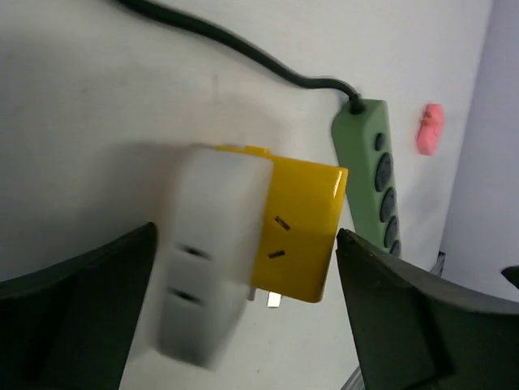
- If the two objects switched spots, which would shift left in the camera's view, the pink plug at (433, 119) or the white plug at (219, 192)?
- the pink plug
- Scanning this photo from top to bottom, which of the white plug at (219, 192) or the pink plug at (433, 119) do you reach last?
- the white plug
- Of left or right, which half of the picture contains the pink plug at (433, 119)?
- right
